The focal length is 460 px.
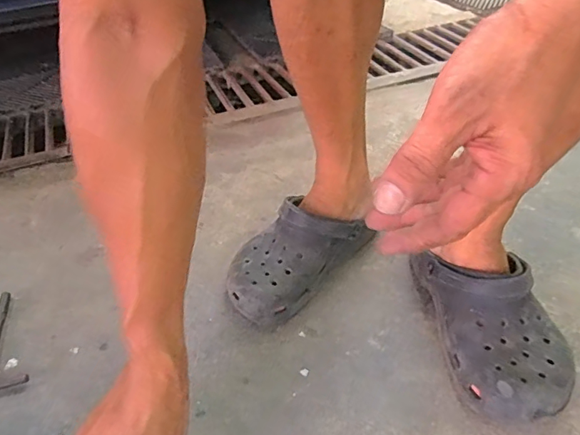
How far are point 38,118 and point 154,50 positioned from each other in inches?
38.35

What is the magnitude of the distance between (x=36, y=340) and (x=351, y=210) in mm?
421

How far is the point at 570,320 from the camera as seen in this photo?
0.546 meters

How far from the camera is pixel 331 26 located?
1.431 feet

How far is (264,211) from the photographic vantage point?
719mm

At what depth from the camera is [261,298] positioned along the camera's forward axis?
1.672ft

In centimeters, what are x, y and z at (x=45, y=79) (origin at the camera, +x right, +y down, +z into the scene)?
(-63.5, -35.8, 114.8)

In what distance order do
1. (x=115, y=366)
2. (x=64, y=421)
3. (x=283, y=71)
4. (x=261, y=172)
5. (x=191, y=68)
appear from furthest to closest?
(x=283, y=71) > (x=261, y=172) > (x=115, y=366) > (x=64, y=421) > (x=191, y=68)

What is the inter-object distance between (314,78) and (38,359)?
441mm

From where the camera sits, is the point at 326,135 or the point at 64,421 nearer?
the point at 64,421

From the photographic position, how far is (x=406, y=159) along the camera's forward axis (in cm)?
25.5

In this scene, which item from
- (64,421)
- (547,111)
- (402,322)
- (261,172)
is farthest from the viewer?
(261,172)

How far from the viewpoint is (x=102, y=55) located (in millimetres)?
241

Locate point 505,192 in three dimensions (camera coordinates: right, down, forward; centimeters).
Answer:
(10.9, -1.2, 24.9)

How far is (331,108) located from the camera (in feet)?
1.676

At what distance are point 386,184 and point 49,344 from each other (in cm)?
45.8

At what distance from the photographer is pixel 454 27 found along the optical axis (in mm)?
1471

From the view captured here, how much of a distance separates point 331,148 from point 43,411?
0.430 meters

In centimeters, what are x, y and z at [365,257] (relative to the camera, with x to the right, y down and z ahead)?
(9.9, 5.5, 63.1)

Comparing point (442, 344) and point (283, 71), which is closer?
point (442, 344)

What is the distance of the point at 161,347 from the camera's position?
1.033 feet

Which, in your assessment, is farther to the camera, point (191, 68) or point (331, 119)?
point (331, 119)

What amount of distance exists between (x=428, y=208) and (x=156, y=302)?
0.188 meters
